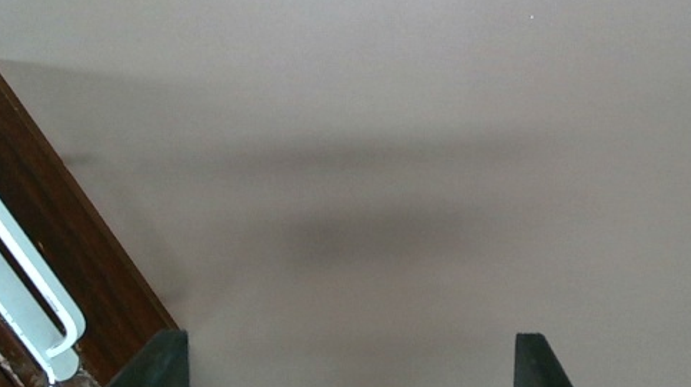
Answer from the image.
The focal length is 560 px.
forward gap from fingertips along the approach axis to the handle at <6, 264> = 24.2 cm
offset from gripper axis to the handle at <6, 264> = 27.4 cm to the left; 8.6 cm down
